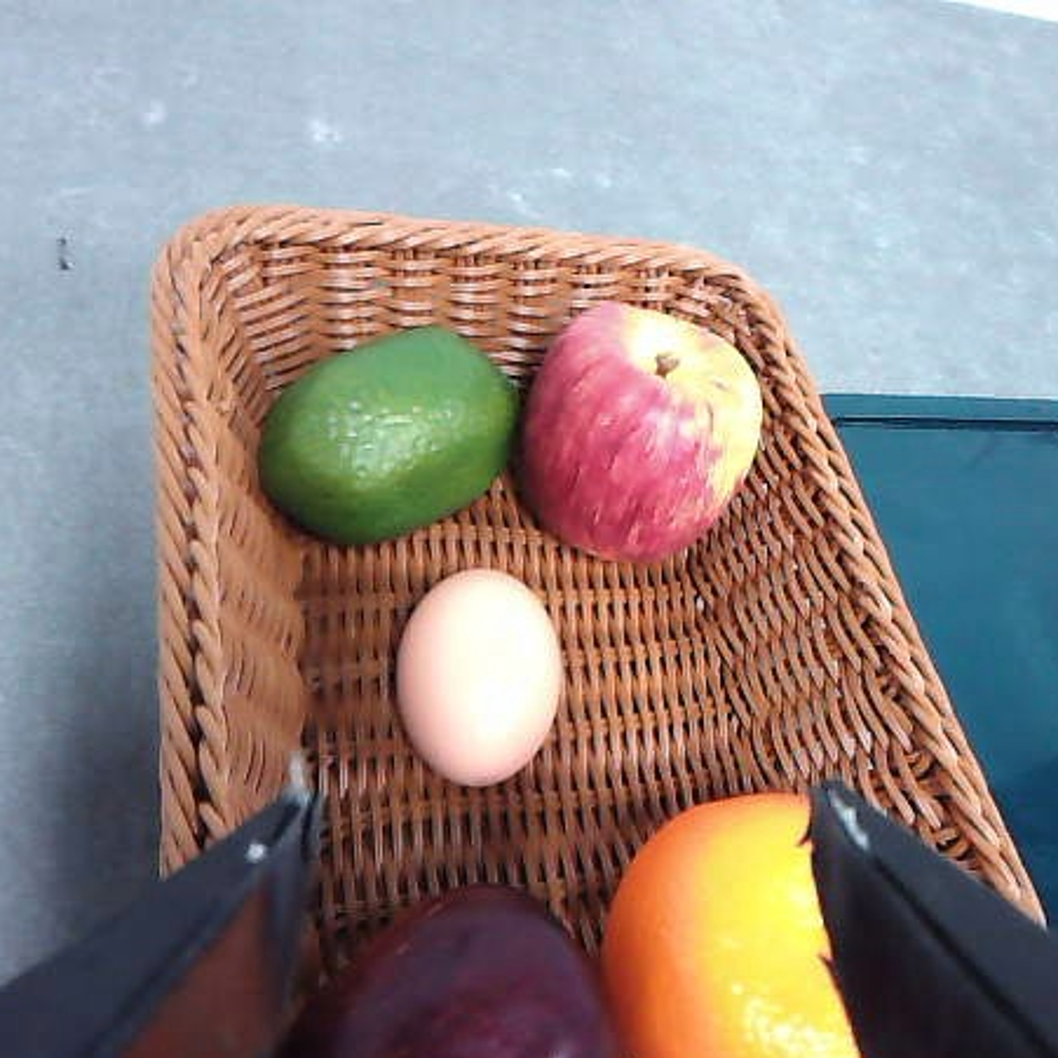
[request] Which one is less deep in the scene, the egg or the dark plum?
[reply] The dark plum
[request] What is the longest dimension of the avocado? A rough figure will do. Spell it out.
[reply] Three inches
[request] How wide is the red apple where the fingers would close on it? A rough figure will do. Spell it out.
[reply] Three inches
